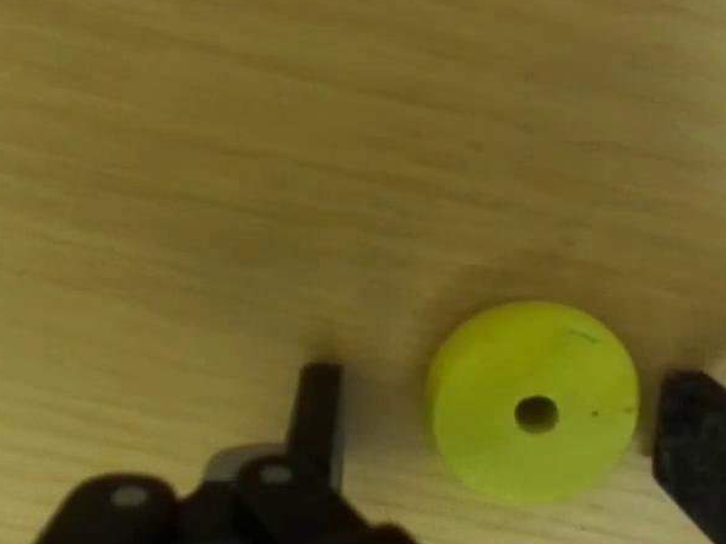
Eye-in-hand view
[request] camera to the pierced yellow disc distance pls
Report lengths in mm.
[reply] 154 mm
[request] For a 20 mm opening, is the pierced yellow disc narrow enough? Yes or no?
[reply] no
